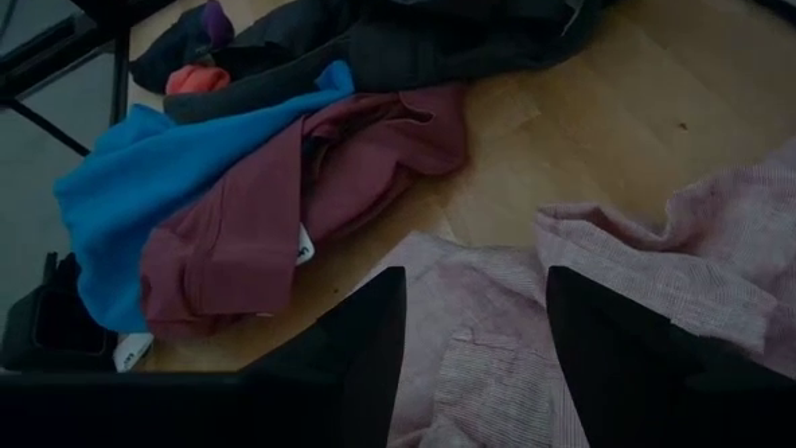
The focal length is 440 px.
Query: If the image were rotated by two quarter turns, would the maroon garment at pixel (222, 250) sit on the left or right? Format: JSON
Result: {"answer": "right"}
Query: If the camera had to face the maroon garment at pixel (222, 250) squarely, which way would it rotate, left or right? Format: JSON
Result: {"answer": "left"}
